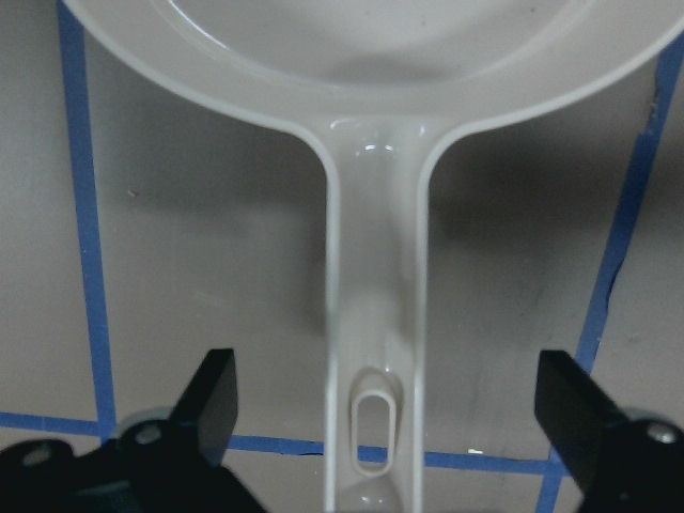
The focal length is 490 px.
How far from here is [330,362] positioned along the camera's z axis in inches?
6.74

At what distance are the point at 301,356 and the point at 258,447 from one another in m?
0.055

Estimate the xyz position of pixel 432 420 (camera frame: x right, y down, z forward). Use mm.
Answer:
(42, 81, 243)

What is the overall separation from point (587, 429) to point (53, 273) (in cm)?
22.4

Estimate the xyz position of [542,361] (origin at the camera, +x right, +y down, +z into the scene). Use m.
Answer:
(0.054, 0.030, 0.138)

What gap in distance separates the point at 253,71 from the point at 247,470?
192 millimetres

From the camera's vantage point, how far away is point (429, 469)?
0.251 metres

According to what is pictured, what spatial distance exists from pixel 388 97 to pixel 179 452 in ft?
0.473

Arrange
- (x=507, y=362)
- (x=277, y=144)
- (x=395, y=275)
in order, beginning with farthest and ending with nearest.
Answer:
1. (x=507, y=362)
2. (x=277, y=144)
3. (x=395, y=275)

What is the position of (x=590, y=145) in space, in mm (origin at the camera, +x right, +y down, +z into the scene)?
(103, -46, 209)

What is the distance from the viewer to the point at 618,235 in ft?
0.718

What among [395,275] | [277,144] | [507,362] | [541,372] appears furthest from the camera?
[507,362]

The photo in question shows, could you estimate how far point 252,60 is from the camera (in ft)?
0.637

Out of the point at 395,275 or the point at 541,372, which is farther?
the point at 395,275

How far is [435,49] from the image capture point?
19.4 cm

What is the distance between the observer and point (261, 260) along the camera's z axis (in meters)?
0.224

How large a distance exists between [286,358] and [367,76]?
132 millimetres

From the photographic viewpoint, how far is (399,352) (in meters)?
0.177

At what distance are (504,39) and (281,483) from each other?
0.231 metres

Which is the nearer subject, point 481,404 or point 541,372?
point 541,372

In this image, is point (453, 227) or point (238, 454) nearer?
point (453, 227)

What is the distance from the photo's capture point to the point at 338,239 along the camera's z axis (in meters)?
0.173

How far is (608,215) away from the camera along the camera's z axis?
0.711 feet
